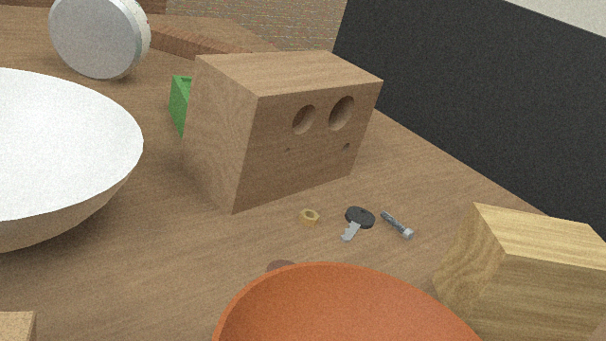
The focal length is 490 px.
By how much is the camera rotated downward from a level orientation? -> 29°
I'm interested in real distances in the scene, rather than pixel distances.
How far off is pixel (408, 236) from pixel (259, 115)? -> 0.147 meters
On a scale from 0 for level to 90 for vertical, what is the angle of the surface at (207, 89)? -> 90°
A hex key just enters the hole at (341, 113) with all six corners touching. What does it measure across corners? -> 0.029 meters
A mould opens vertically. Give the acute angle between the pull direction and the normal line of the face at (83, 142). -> 52°
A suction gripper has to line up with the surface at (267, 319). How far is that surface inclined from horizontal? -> 39°
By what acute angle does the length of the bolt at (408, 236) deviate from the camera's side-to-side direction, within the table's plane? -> 51°
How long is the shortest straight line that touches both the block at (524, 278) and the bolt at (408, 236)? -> 0.039 meters
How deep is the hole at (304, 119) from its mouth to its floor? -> 0.009 meters
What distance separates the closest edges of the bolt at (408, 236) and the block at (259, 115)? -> 0.055 meters
